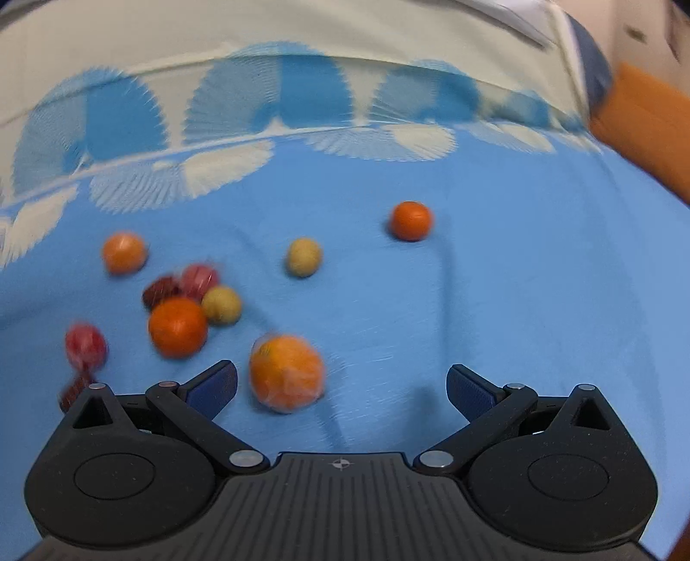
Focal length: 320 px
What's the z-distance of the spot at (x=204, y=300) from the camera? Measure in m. approximately 0.185 m
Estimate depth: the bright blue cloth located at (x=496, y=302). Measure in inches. approximately 8.1 in
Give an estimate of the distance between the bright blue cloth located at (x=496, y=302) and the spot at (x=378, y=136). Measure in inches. approximately 13.7 in
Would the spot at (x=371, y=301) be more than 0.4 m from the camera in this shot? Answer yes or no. no
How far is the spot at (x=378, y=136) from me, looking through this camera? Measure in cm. approximately 45.0 cm
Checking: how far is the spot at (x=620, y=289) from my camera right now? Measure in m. approximately 0.224 m
